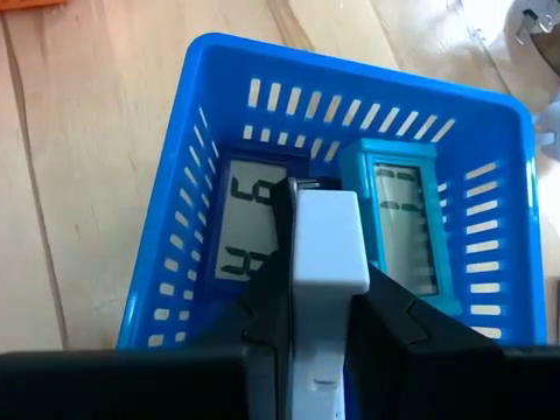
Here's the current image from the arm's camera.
The range from the camera to the surface at 125,287 is 14 centimeters.
The estimated depth of the blue basket located at 194,175 from the camera is 12 centimeters.
A straight line from the surface at 335,97 to the blue basket located at 194,175 would be 5 centimeters long.
In camera coordinates, the surface at 21,222 has a depth of 14 centimeters.
The image puts the surface at 335,97 at a depth of 12 centimeters.
Looking through the camera, the surface at 41,170 is about 15 centimeters away.
